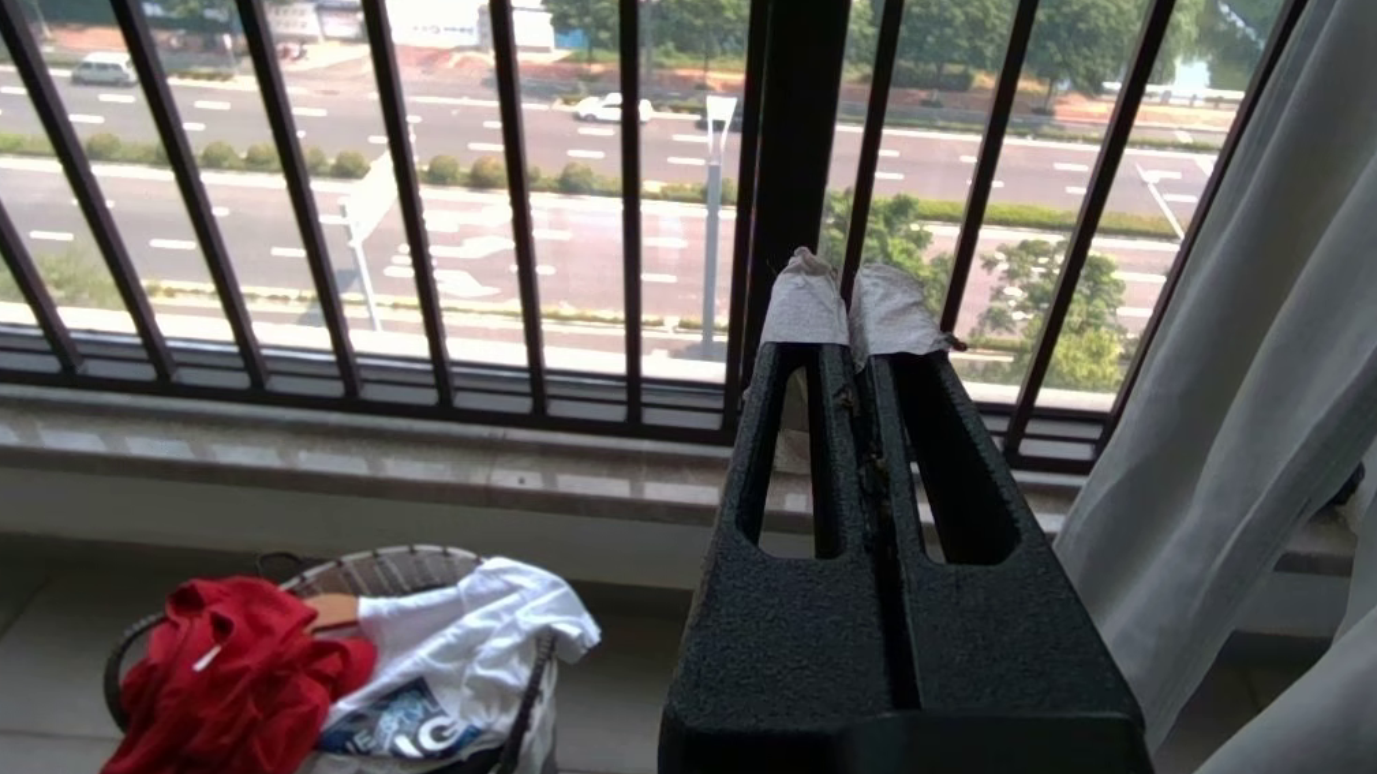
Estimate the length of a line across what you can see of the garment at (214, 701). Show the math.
True size ≈ 16.9 cm
Opposite edges: (142, 657), (305, 757)
Size in pixels = sqrt((305 - 142)^2 + (757 - 657)^2) = 191 px
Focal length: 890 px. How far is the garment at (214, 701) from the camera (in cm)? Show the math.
Depth = focal length * true size / size in pixels = 890 * 16.9 / 191 = 78.7 cm
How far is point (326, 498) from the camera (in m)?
1.179
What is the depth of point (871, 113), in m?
0.917
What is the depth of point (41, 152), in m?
1.016
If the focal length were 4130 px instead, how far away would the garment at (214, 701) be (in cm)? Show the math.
Depth = focal length * true size / size in pixels = 4130 * 16.9 / 191 = 365.4 cm
